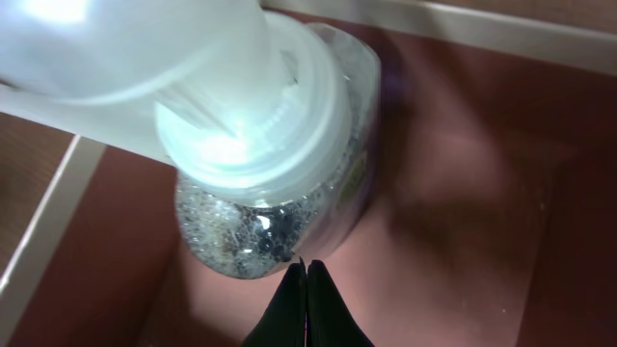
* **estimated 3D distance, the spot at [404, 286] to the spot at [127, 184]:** 14.5 cm
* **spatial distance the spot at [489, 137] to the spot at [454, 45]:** 8.1 cm
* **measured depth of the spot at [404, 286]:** 16.4 cm
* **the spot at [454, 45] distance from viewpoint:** 11.2 cm
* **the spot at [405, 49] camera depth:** 12.4 cm
